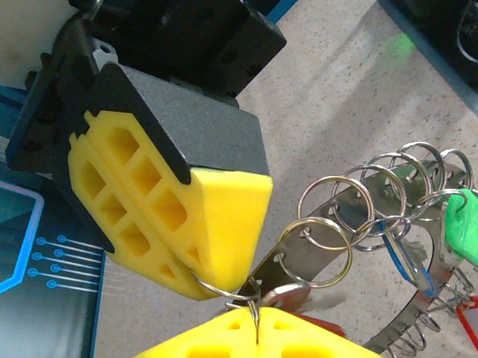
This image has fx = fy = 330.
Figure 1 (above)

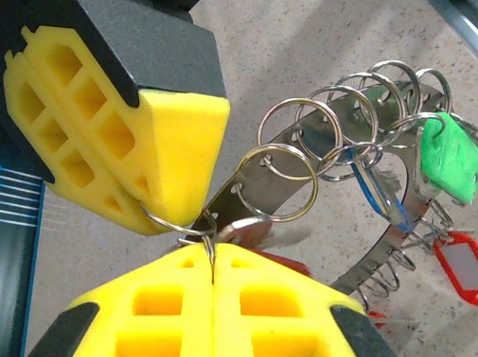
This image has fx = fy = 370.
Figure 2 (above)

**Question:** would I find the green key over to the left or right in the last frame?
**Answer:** right

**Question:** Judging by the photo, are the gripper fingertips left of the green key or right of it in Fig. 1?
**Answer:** left

